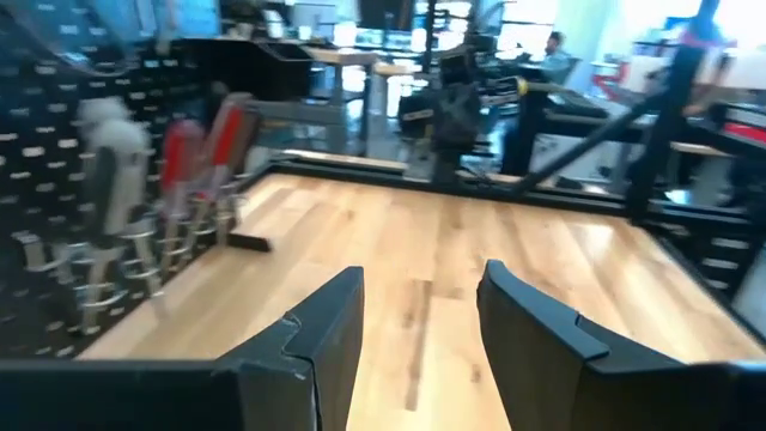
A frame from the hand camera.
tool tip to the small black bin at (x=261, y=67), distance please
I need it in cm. 35.5
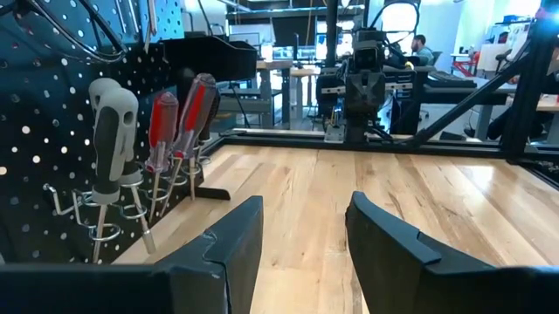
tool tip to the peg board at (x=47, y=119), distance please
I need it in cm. 24.7
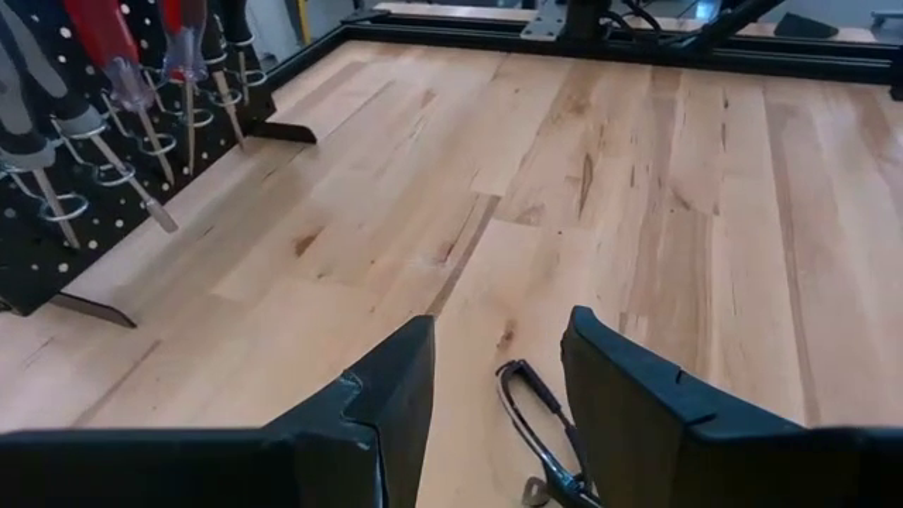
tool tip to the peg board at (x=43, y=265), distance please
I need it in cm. 36.5
